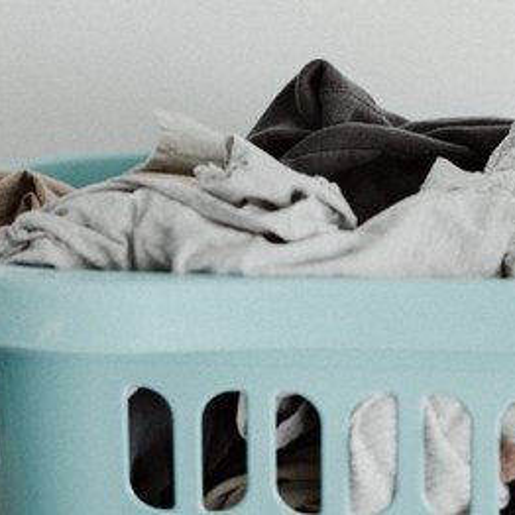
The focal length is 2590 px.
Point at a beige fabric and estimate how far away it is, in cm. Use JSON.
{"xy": [6, 201], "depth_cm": 157.5}
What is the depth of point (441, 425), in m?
1.384
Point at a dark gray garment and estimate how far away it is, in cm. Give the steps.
Location: (364, 138)
Edge pixels: (258, 120), (486, 160)
Size in the image = √((486 − 258)² + (160 − 120)²) = 231 px
True size ≈ 14.0 cm
Distance from the camera = focal length × true size ÷ size in the image = 2590 × 14.0 ÷ 231 = 157.0 cm
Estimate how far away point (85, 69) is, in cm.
186.2
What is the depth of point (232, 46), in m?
1.855
